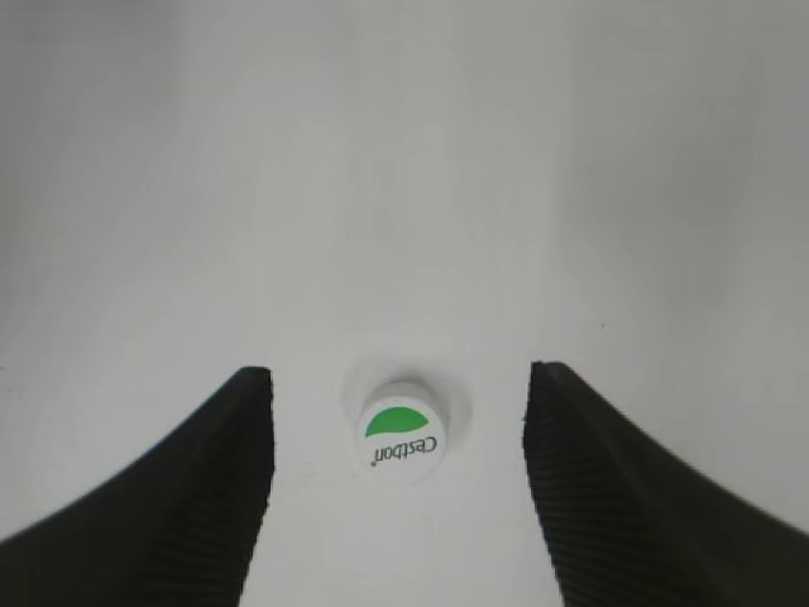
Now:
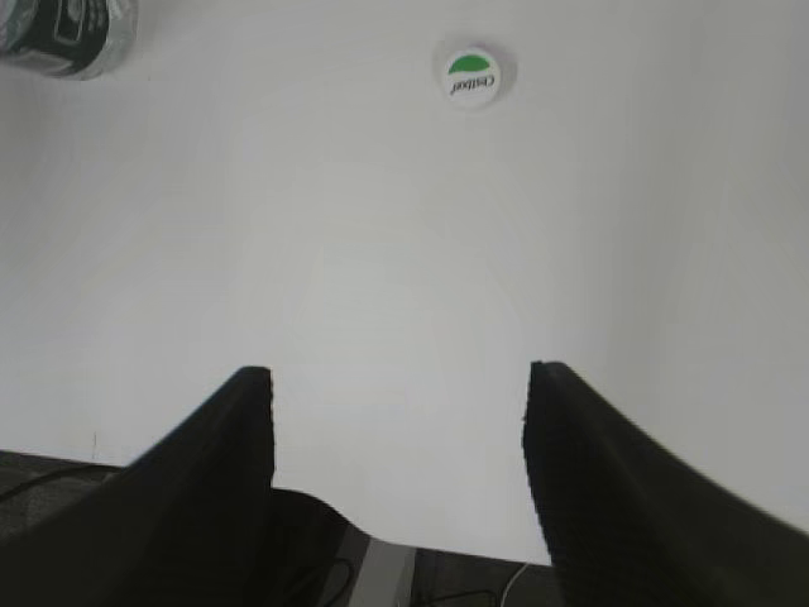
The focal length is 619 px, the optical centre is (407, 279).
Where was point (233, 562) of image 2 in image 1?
on the gripper
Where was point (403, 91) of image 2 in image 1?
hidden
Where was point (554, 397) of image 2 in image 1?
on the gripper
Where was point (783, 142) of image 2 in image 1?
out of view
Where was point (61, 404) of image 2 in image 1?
out of view
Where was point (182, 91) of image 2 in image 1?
out of view
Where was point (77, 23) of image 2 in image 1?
out of view
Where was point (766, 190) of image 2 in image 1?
out of view
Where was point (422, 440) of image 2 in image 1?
out of view
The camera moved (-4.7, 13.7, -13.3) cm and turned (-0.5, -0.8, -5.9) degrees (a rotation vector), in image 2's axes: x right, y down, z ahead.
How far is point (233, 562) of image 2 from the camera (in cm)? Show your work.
Match in image 1: it moves with the camera, so can't triangulate
Depth ≈ 9.6 cm
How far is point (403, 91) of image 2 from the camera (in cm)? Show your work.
Match in image 1: hidden, so can't triangulate
Depth ≈ 34.2 cm
